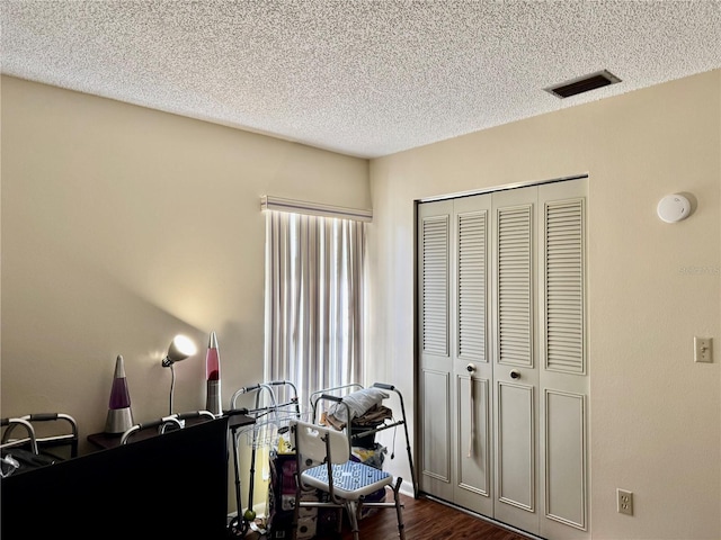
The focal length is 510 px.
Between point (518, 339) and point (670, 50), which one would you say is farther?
point (518, 339)

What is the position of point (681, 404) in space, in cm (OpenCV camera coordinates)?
(149, 63, 237)

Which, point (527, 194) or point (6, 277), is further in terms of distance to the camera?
point (527, 194)

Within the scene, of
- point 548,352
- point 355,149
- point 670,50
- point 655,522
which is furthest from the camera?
point 355,149

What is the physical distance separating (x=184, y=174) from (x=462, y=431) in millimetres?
2353

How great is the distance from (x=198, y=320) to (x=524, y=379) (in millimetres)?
1947

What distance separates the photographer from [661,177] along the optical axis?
8.00ft

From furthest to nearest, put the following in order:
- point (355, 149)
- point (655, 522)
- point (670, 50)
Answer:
1. point (355, 149)
2. point (655, 522)
3. point (670, 50)

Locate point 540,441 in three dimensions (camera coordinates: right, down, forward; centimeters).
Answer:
(104, 99, 294)

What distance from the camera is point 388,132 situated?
3.20m

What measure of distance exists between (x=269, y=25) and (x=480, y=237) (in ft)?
6.25

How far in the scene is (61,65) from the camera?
223 centimetres

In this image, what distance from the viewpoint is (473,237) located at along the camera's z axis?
3.29 meters

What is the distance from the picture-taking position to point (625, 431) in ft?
8.39

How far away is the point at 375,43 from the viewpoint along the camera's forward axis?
1996 millimetres

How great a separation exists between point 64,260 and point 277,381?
1.42 metres

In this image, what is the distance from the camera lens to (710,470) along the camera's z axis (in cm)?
229

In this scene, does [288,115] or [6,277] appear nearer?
[6,277]

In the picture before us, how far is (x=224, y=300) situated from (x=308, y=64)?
60.0 inches

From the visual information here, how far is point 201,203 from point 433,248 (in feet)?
5.09

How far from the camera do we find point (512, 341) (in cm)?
308

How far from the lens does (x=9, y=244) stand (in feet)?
7.66

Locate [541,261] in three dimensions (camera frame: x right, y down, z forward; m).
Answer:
(1.05, -0.05, 2.95)
